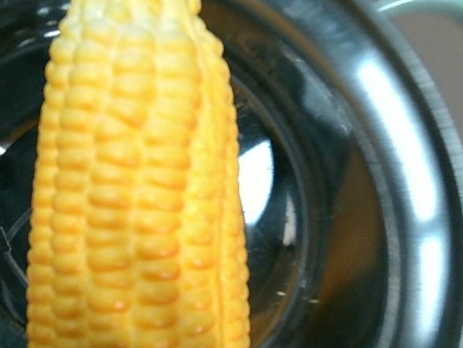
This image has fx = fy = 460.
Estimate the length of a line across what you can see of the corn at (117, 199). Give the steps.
True size ~ 4.7 cm
Endpoints: (33, 199), (238, 199)
Size in pixels = 238 - 33 = 205 px
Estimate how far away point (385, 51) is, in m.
0.133
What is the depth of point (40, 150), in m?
0.099
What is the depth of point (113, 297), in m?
0.093
